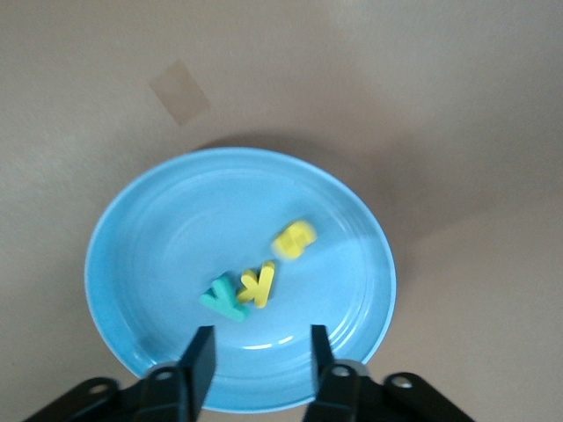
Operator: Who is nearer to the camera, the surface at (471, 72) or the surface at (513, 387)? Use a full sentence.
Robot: Between the surface at (513, 387) and the surface at (471, 72), the nearer to the camera turns out to be the surface at (471, 72).
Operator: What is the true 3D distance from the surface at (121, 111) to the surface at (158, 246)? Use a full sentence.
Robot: Going straight from the surface at (121, 111) to the surface at (158, 246) covers 87 mm.
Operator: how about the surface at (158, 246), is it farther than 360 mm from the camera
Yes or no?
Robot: no
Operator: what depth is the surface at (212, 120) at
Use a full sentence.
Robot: The depth of the surface at (212, 120) is 201 mm.
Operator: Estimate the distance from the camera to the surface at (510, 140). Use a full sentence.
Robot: The camera is separated from the surface at (510, 140) by 208 mm.
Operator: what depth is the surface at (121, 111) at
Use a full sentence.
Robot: The surface at (121, 111) sits 199 mm from the camera.
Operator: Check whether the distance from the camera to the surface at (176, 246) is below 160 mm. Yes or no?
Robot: no
